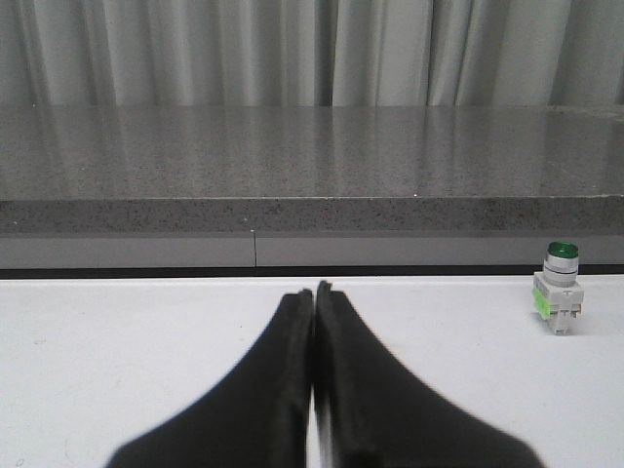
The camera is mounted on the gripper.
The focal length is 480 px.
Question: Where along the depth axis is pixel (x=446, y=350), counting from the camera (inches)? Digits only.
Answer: 16.4

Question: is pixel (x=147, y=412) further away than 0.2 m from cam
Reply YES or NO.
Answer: YES.

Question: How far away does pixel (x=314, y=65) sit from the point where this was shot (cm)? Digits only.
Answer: 107.6

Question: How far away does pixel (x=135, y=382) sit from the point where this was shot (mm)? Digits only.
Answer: 383

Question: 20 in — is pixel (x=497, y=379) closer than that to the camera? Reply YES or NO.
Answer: YES.

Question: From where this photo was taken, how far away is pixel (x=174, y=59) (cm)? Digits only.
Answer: 108.4

